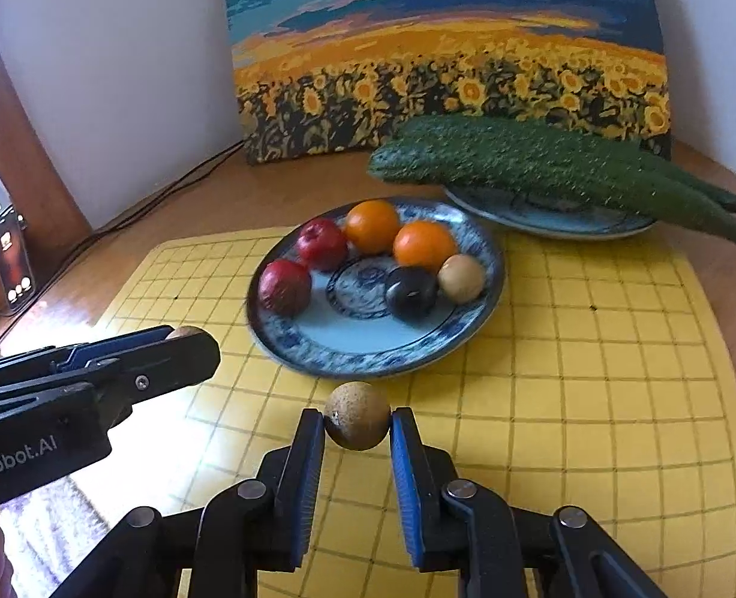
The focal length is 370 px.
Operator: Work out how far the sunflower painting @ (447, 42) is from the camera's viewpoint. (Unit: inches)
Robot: Looks like 11.8 inches.
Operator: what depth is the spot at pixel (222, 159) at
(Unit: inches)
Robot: The depth is 19.2 inches.
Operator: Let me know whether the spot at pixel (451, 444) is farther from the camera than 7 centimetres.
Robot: Yep
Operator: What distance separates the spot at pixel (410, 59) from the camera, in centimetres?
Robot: That's 32.0 centimetres.
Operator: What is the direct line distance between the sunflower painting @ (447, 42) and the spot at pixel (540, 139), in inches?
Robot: roughly 7.2 inches
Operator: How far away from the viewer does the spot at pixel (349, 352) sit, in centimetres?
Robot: Roughly 18.4 centimetres from the viewpoint.
